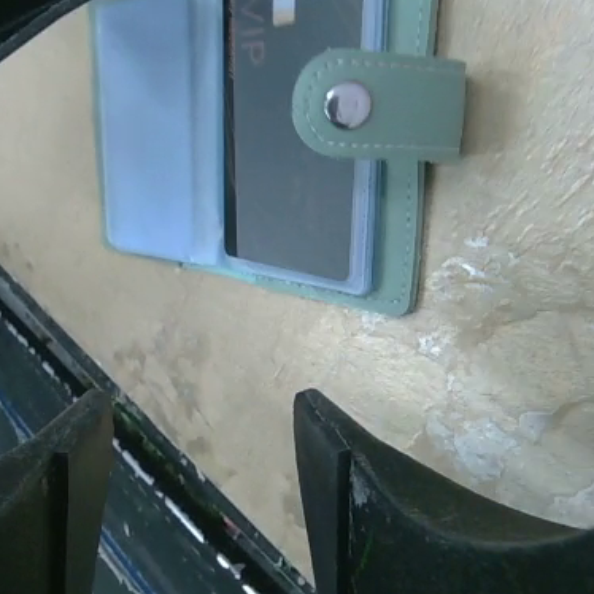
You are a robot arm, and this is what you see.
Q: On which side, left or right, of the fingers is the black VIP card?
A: right
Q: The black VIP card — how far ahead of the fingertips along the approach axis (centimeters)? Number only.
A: 9.3
